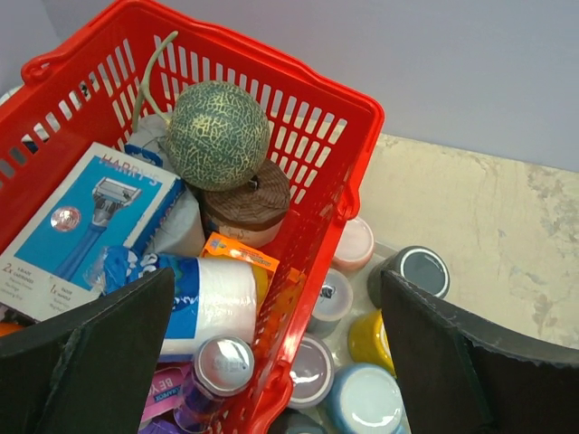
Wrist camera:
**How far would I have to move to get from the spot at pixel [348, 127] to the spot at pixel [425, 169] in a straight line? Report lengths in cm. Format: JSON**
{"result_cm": 32.8}

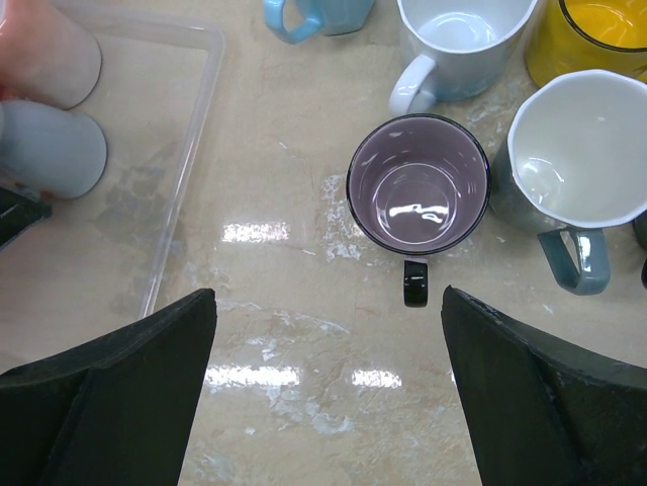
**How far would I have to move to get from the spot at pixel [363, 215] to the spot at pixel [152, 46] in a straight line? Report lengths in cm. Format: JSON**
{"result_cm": 29.0}

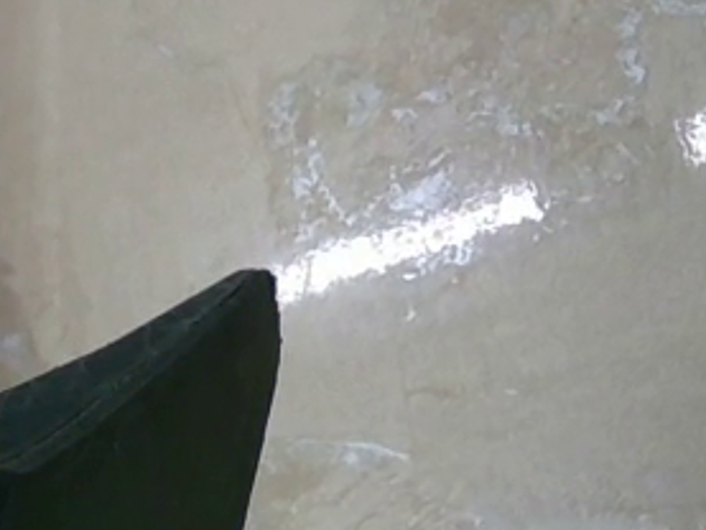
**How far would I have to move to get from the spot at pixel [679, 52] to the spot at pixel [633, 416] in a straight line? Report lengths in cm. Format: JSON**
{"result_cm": 11.1}

